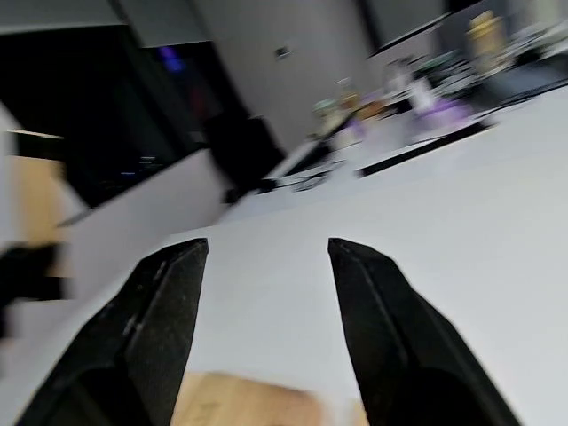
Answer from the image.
i need the depth for the point at x=562, y=184
Give it in cm. 32.2 cm
Checking: how far is the point at x=153, y=306 from my camera right now in cm? 6.1 cm
Estimate the camera's range to the point at x=197, y=250. Give it in cm. 9.1 cm
What distance separates the point at x=411, y=151 from the camera in cm? 65.8 cm
